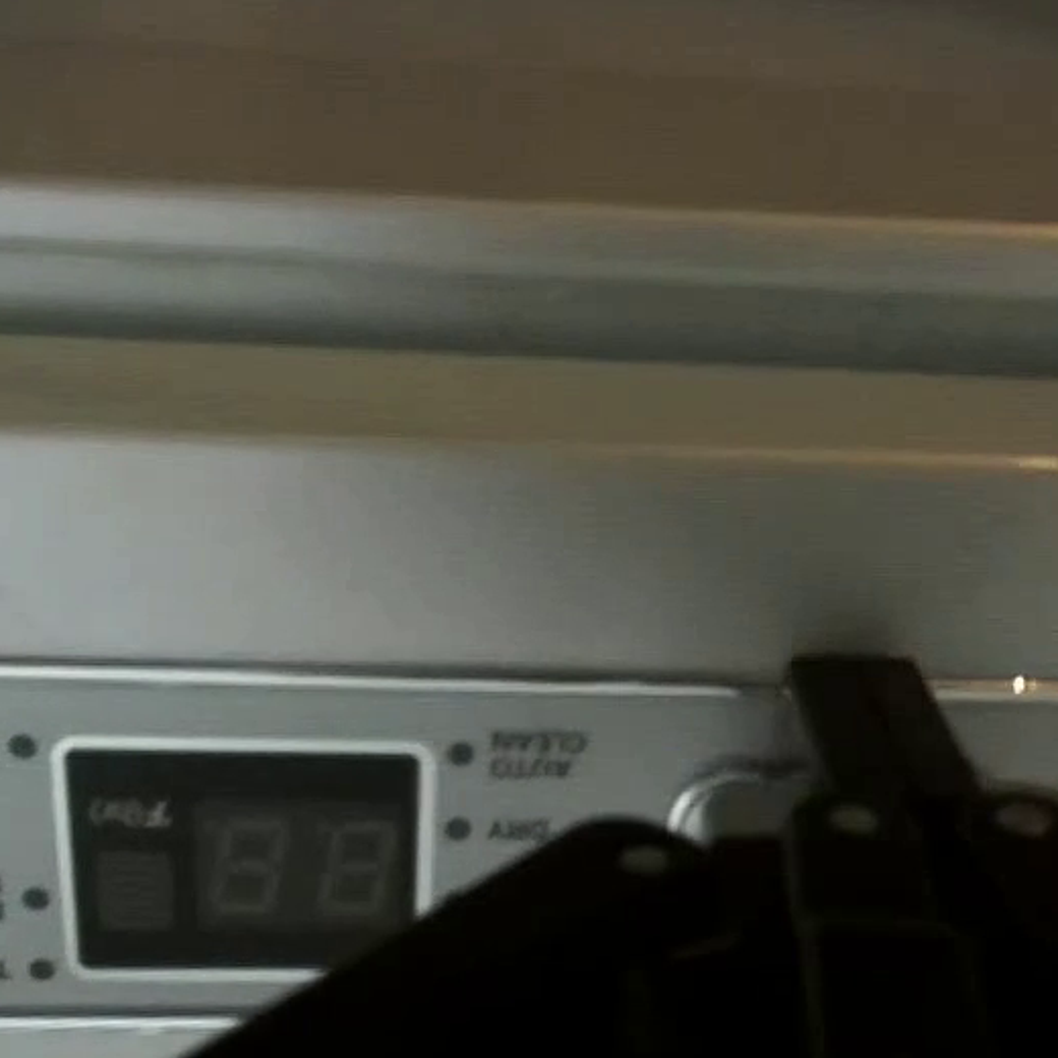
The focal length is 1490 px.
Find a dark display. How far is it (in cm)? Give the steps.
Position in the image: (243, 853)
Opposite edges: (70, 857), (416, 857)
Size in pixels = 416 − 70 = 346 px
Physical size ≈ 4.0 cm
Distance from the camera = focal length × physical size ÷ size in pixels = 1490 × 4.0 ÷ 346 = 17.2 cm
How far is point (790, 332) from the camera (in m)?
0.169
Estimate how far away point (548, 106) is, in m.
0.174
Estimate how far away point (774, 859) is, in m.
0.130
